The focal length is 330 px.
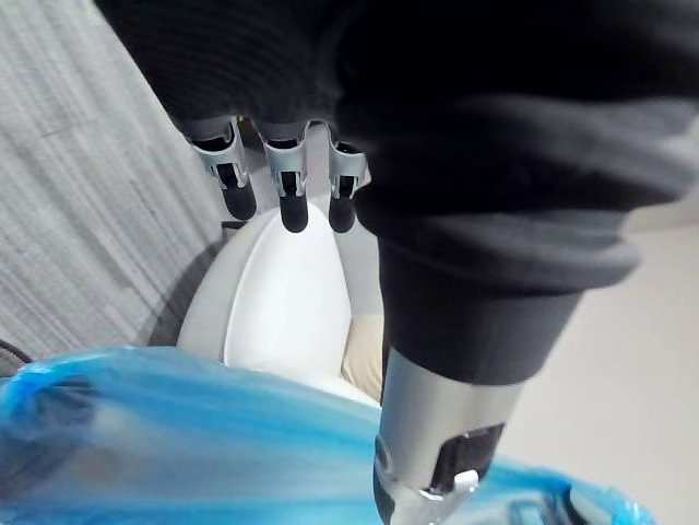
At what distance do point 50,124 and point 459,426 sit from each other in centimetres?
86.3

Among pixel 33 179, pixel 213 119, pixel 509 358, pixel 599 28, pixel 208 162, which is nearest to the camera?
pixel 599 28

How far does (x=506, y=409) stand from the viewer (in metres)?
0.074

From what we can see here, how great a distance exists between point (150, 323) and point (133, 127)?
0.460 meters

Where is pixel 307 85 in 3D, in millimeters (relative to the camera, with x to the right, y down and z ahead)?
(-10, -37, 66)

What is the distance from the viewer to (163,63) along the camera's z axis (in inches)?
2.66

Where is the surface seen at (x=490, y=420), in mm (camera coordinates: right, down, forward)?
(30, 33, 74)

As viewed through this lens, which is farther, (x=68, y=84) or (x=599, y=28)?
(x=68, y=84)

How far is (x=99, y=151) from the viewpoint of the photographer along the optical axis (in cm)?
69.9

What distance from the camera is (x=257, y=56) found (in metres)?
0.061

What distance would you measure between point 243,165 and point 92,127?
779mm

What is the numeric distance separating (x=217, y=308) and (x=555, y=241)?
2.275 feet

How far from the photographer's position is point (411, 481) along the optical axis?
8.4 centimetres

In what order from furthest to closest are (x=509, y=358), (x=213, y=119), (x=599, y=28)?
(x=213, y=119) > (x=509, y=358) > (x=599, y=28)

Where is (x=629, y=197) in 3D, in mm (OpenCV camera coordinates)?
(45, -12, 54)

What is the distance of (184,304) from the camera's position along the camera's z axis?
2.819 ft

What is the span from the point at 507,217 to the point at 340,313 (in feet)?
2.635

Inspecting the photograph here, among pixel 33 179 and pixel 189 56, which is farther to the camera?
pixel 33 179

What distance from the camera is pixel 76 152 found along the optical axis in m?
0.655

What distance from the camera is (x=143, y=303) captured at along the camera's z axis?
75.3 cm

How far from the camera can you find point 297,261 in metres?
0.717

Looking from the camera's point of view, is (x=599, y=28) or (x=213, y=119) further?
(x=213, y=119)

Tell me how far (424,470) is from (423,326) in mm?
41
